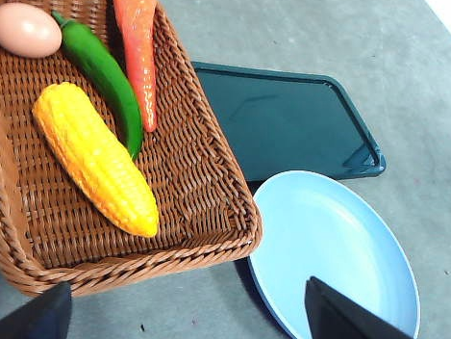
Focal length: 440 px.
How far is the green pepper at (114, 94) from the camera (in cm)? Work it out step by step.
Physical span ≈ 13.7 cm
Opposite edges: (65, 18), (142, 138)
Span in pixels = √((142 - 65)² + (138 - 18)²) = 143 px
Distance = focal length × physical span / span in pixels = 440 × 13.7 / 143 = 42.2 cm
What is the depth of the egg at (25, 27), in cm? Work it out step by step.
Physical span ≈ 4.5 cm
Opposite edges: (18, 56), (31, 5)
Span in pixels = √((31 - 18)² + (56 - 5)²) = 53 px
Distance = focal length × physical span / span in pixels = 440 × 4.5 / 53 = 37.4 cm
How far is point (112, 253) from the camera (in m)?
0.333
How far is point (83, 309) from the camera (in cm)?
31.3
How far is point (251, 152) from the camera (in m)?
0.481
